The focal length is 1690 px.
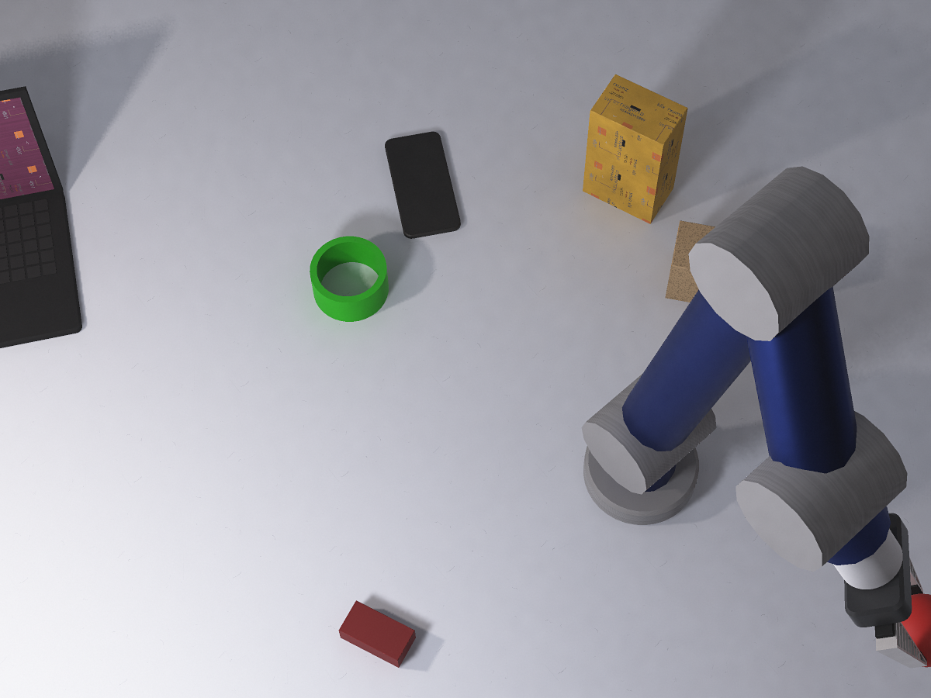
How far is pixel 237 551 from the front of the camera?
1.915 metres

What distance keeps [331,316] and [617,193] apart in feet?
1.266

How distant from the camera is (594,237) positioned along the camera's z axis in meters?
2.103

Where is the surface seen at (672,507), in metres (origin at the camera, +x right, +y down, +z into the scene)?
(0.233, 0.179, 1.900)

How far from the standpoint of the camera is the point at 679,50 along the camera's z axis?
2237 millimetres

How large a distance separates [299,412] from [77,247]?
1.211 feet

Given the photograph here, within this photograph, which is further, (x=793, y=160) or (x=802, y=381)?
(x=793, y=160)

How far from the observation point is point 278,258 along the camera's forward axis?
209.4 cm

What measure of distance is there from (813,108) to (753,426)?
47.0 centimetres

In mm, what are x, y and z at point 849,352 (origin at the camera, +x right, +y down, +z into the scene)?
(462, 4, 2025)

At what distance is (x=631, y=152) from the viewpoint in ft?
6.575

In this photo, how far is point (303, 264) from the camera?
2.089m

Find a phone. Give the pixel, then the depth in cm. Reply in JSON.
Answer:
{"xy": [422, 184], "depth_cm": 213.2}

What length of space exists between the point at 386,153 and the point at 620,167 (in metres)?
0.311

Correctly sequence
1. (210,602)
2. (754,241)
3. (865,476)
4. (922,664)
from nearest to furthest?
1. (754,241)
2. (865,476)
3. (922,664)
4. (210,602)

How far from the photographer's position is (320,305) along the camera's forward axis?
80.59 inches

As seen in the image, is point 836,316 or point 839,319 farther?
point 839,319

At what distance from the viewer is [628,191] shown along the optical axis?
81.79 inches
